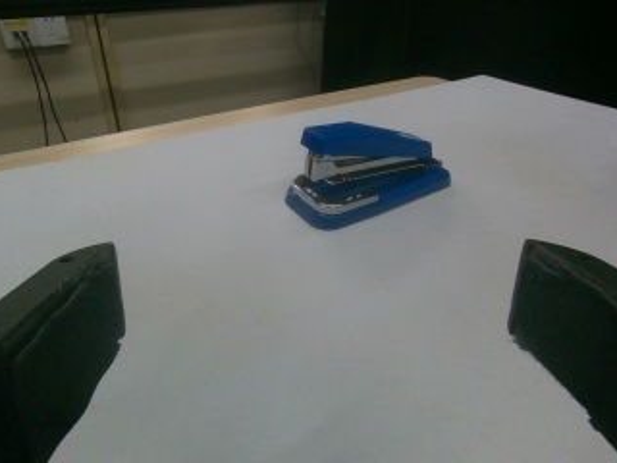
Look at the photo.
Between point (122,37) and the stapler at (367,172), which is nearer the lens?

the stapler at (367,172)

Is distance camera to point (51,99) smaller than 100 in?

yes

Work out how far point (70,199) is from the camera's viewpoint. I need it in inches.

12.1 in

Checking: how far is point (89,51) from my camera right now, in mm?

1262 mm

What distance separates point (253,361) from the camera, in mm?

197 mm

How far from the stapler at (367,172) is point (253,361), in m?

0.168 m

